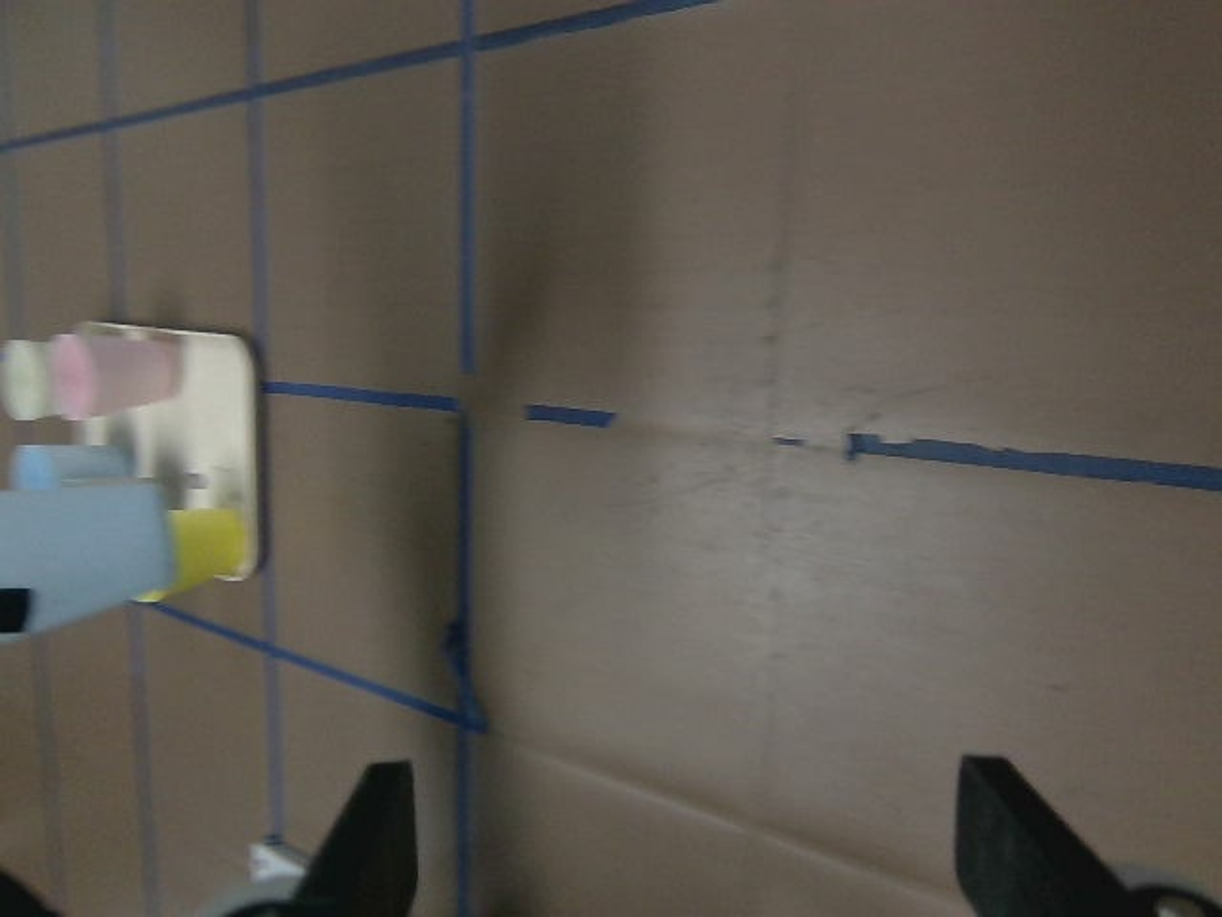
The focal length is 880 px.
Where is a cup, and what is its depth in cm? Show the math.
Location: (104, 373)
Opposite edges: (115, 337), (115, 411)
Apparent span = 411 - 337 = 74 px
Real span ≈ 6.6 cm
Depth = focal length * real span / apparent span = 880 * 6.6 / 74 = 78.5 cm
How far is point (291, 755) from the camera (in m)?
0.84
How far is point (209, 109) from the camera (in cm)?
78.7
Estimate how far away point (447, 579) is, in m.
0.68
